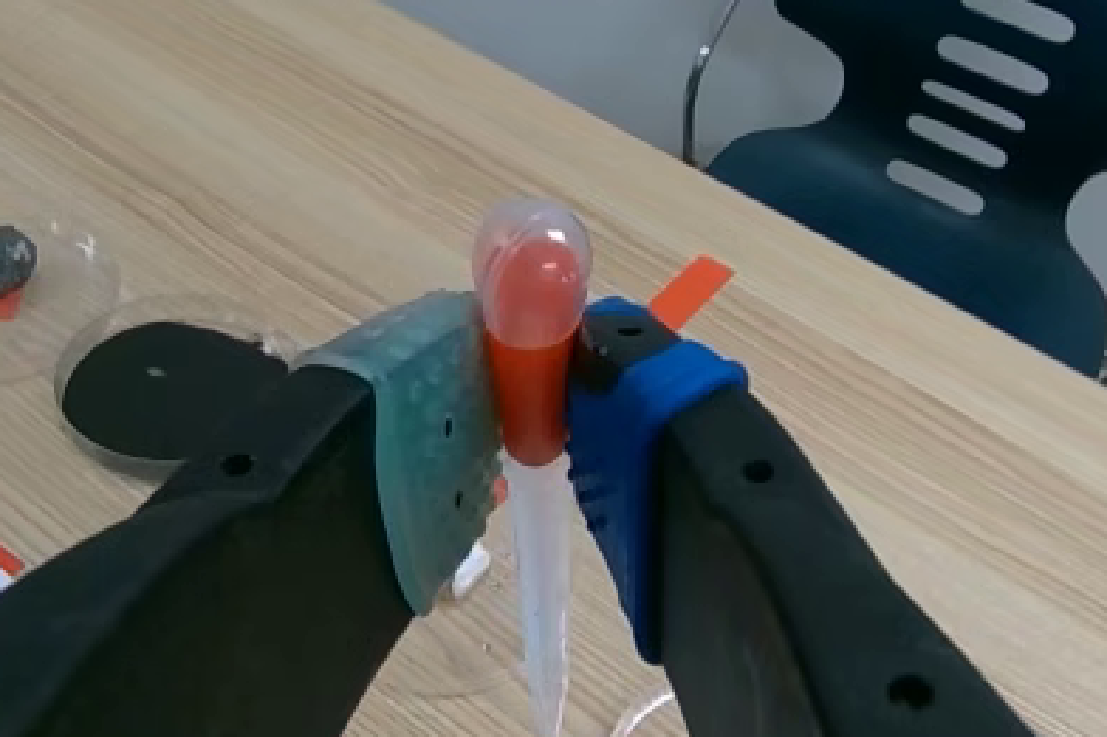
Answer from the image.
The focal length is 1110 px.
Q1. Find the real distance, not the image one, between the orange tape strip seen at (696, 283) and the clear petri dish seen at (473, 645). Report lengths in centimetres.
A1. 22.3 centimetres

